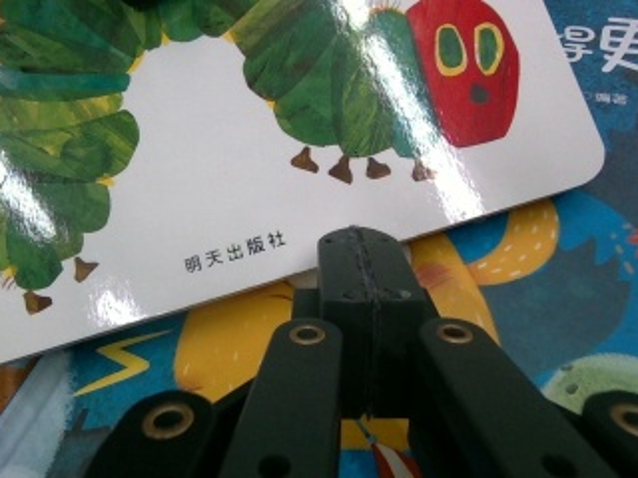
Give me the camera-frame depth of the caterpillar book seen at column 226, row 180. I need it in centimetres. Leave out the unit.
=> 9.7
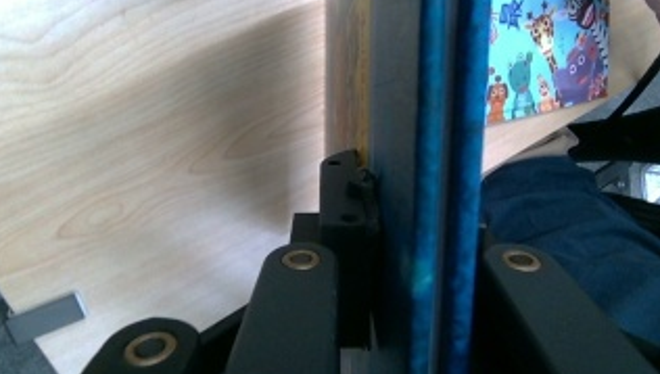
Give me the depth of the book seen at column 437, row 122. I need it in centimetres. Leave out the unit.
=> 6.2
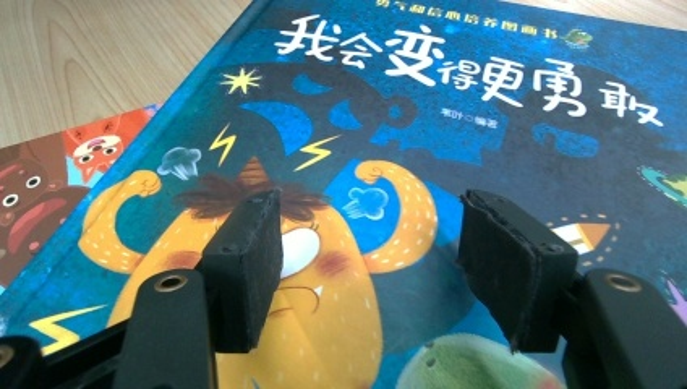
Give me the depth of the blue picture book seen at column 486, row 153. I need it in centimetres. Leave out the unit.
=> 13.3
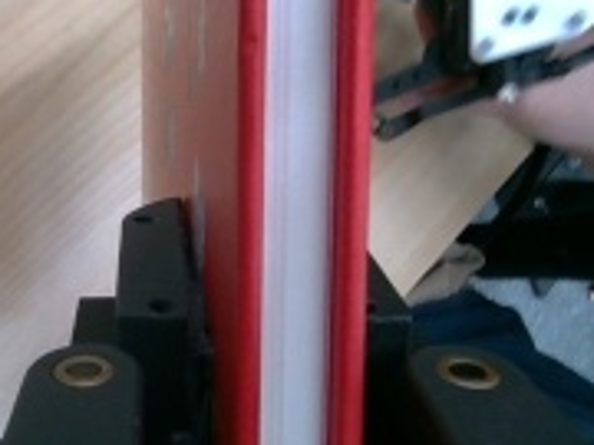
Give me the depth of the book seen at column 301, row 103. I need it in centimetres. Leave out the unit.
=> 7.1
